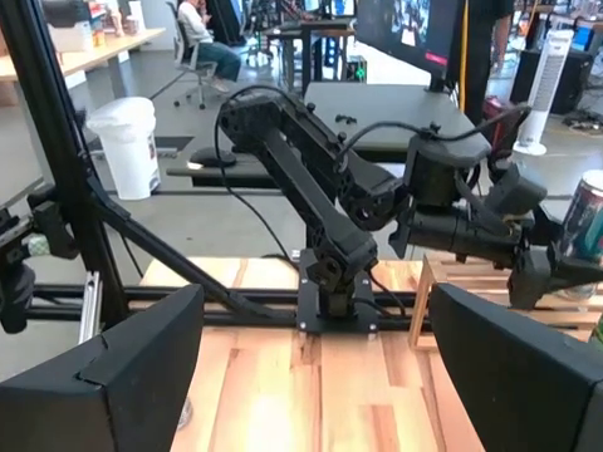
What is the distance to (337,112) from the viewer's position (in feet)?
3.716

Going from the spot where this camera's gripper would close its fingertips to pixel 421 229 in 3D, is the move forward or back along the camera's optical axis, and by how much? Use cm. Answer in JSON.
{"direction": "forward", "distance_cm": 35.5}

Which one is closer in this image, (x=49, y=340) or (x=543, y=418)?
(x=543, y=418)

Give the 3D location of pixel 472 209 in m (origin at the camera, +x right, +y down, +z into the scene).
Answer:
(0.185, -0.018, 0.448)

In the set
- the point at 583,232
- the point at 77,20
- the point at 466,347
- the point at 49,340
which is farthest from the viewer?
the point at 77,20

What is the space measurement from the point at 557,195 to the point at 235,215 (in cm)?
210.1

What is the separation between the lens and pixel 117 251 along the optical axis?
671 millimetres

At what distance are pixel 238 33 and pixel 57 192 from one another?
426.8 centimetres

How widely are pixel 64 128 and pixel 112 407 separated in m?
0.520

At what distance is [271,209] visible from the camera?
262.3cm

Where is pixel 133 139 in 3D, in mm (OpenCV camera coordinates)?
(-1062, -544, 2517)

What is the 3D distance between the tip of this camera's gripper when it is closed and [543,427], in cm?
5.6

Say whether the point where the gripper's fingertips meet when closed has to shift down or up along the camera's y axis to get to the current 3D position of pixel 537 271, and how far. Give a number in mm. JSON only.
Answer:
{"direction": "down", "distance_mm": 26}

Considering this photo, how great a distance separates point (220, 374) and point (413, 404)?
265mm

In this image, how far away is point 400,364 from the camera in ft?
1.933

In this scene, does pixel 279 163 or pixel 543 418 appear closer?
pixel 543 418

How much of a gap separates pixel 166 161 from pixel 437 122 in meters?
2.536

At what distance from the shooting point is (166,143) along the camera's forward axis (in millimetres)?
3359

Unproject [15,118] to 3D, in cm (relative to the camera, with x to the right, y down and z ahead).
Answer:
(-302.7, -113.8, 413.0)

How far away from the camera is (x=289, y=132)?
548mm

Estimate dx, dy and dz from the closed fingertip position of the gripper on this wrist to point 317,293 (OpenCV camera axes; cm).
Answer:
(2.0, 9.2, 56.8)

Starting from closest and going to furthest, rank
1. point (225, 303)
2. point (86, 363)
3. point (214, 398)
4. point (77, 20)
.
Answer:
point (86, 363)
point (214, 398)
point (225, 303)
point (77, 20)

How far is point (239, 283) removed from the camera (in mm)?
740

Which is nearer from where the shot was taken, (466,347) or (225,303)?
(466,347)

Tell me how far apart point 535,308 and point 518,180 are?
0.145 metres

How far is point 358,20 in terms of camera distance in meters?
1.265

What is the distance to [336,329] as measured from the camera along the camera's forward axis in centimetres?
61.9
